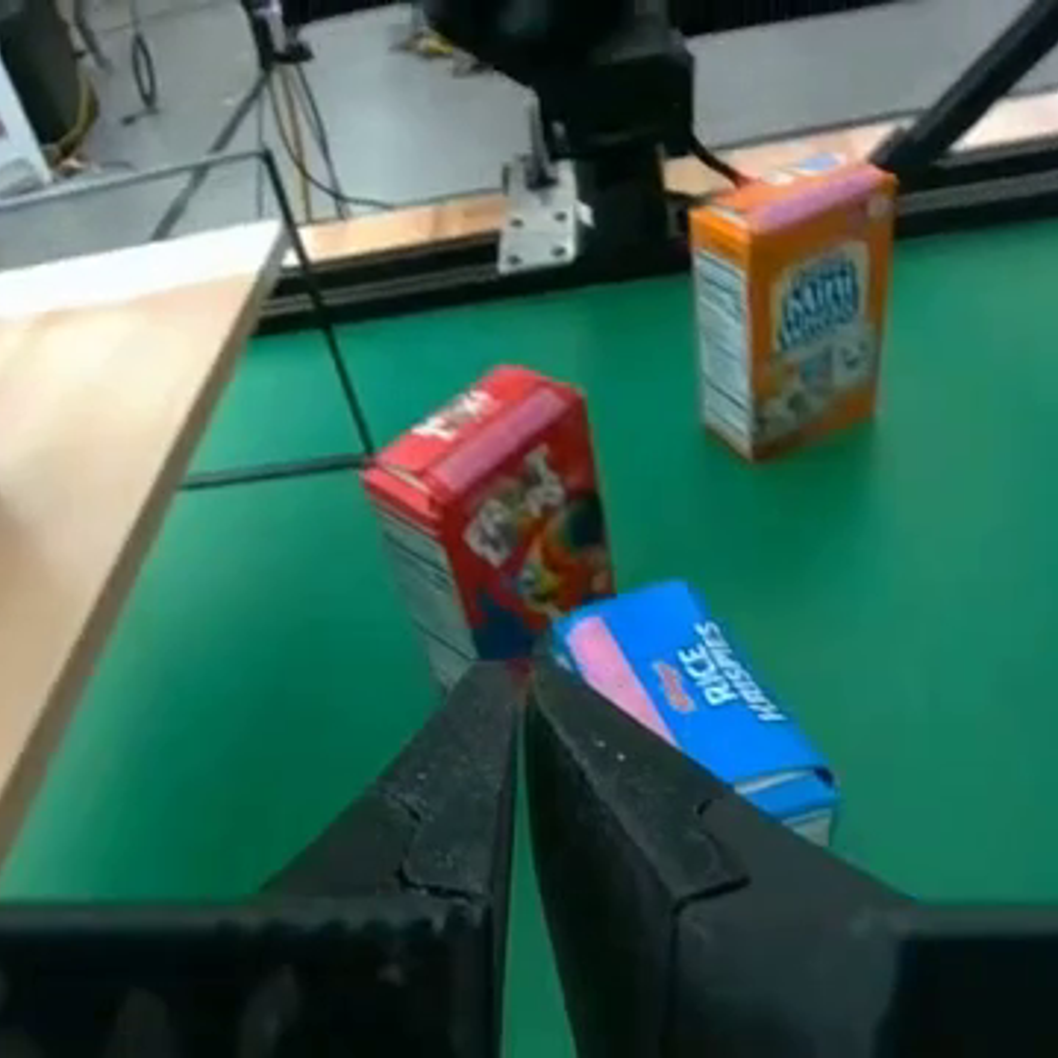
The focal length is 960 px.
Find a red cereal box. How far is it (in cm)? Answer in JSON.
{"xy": [486, 480], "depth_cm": 31.3}
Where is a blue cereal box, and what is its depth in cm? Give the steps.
Location: (648, 648)
Endpoints: (602, 603), (834, 810)
Span in pixels = √((834 − 602)² + (810 − 603)²) = 311 px
Physical span ≈ 7.5 cm
Distance from the camera = focal length × physical span ÷ span in pixels = 960 × 7.5 ÷ 311 = 23.2 cm
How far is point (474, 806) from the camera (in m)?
0.07
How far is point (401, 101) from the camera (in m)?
3.58
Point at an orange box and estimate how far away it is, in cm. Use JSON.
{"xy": [792, 236], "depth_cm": 39.3}
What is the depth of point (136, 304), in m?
0.41
